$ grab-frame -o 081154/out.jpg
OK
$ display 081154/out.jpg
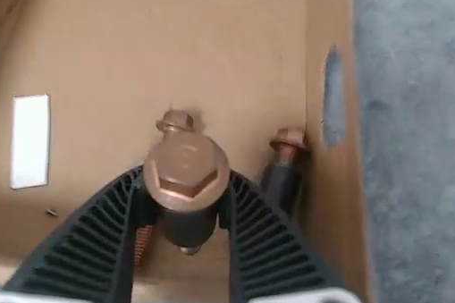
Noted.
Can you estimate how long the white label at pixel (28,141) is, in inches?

2.0 inches.

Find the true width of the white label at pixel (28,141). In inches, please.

0.8 inches.

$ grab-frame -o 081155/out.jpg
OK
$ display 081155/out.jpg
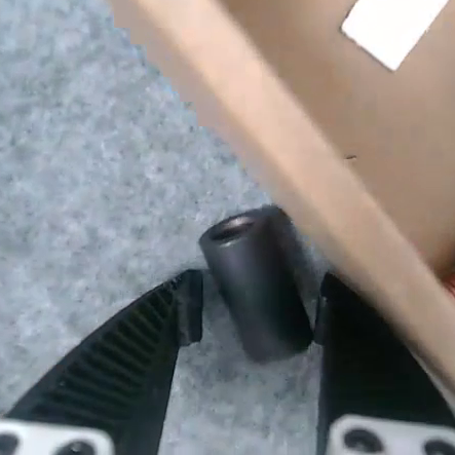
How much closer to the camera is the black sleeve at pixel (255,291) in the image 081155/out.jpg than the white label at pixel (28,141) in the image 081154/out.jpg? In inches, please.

4.3 inches.

